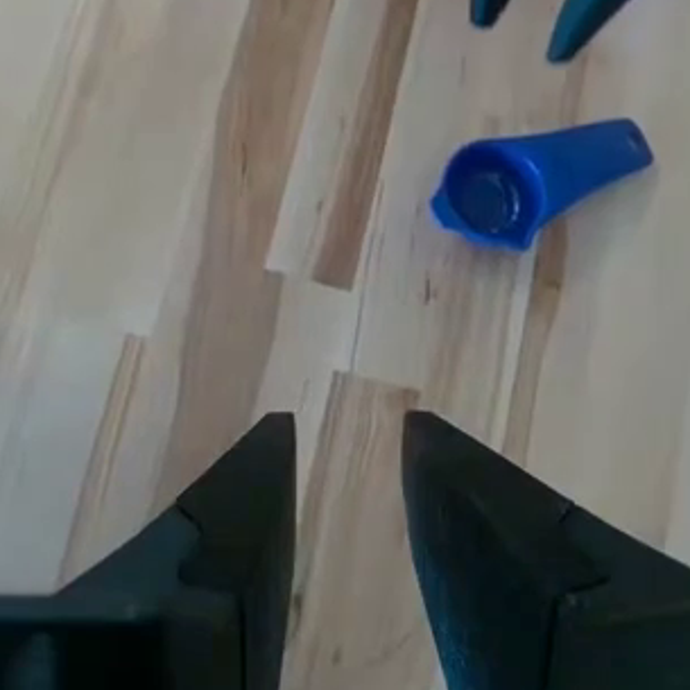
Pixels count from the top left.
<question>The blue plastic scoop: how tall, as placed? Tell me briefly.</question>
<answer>As it sits, the blue plastic scoop is 1.1 inches tall.</answer>
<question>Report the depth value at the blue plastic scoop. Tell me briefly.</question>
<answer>The distance from the camera to the blue plastic scoop is 14.6 inches.</answer>
